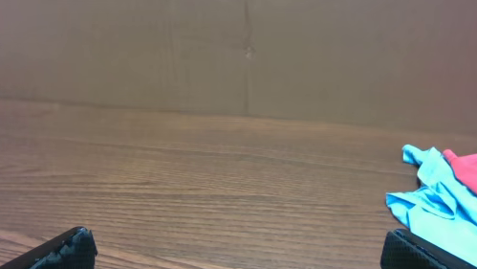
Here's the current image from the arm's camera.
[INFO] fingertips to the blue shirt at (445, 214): 36.3 cm
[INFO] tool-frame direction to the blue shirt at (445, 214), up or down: down
